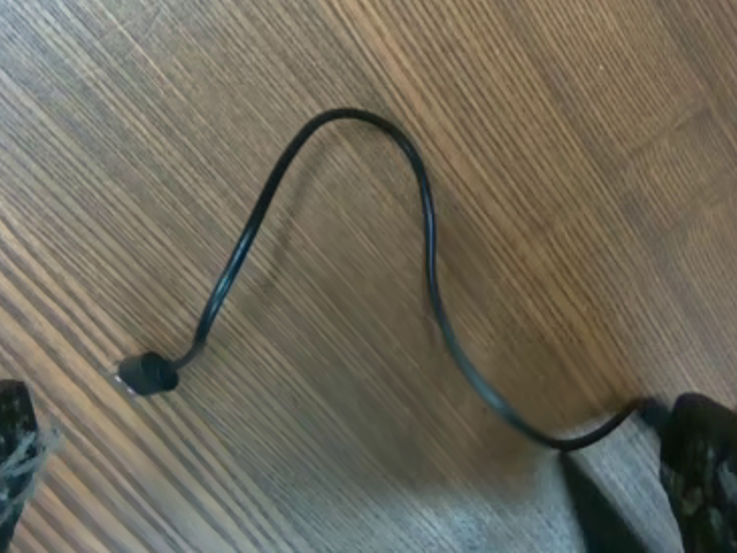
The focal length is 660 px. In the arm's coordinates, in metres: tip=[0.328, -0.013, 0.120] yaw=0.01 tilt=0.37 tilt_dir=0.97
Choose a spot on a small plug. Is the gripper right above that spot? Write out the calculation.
Small plug: pixel (148, 372)
Going straight down, the gripper lands at: (269, 231)
Offset right in the picture ≈ -0.041 m
Offset up in the picture ≈ -0.048 m
Picture right, in the arm's axes = (cos(yaw), sin(yaw)) = (cos(0.01), sin(0.01)) = (1.000, 0.010)
Picture up, in the arm's axes = (-sin(yaw), cos(yaw)) = (-0.010, 1.000)
Move = offset right × picture right + offset up × picture up = -0.041 × (1.000, 0.010) + (-0.048) × (-0.010, 1.000) = (-0.041, -0.048) m
New position = tip + move = (0.328, -0.013) + (-0.041, -0.048) = (0.287, -0.061) m
Length of the move = √((-0.041)² + (-0.048)²) = 0.063 m
Lined up (within 0.02 m)? 0.063 ≥ 0.02, so no
